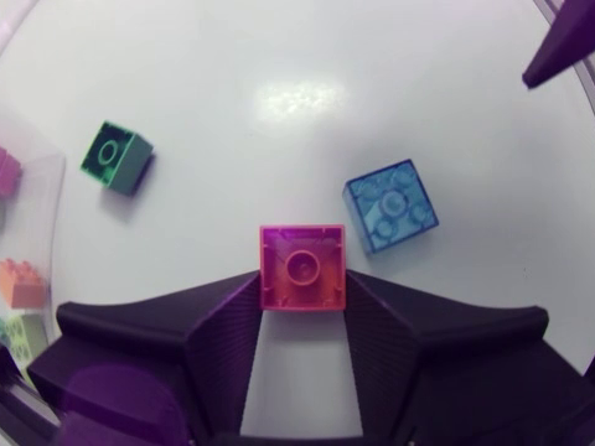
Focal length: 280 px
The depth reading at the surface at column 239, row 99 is 14cm.
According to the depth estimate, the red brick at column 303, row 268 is 11cm from the camera.
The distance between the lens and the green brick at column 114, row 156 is 12cm.
